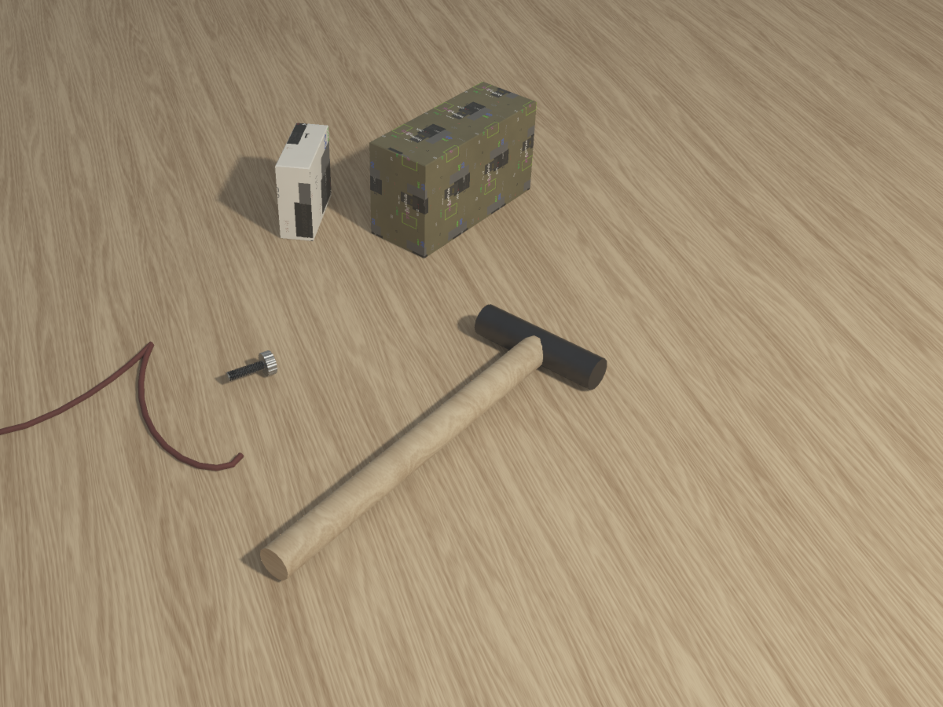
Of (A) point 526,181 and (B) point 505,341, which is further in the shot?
(A) point 526,181

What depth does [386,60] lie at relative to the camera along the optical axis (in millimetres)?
1380

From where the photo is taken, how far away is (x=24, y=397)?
0.896m

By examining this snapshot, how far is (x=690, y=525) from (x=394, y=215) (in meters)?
0.404

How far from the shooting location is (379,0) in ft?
4.987

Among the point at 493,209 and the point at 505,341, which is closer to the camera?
the point at 505,341

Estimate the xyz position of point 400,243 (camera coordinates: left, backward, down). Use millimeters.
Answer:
(64, -1072, -99)

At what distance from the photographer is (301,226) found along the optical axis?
1.068 meters

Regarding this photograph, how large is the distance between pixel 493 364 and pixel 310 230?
256mm

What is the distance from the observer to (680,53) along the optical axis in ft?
4.673

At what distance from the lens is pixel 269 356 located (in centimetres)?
91.7

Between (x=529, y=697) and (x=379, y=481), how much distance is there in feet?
0.604

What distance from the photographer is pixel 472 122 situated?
106.6 centimetres

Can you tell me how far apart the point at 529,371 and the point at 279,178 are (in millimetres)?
295

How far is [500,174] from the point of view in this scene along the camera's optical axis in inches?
43.52

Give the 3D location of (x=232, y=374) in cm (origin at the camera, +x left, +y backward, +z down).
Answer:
(18.2, -90.7, 1.6)
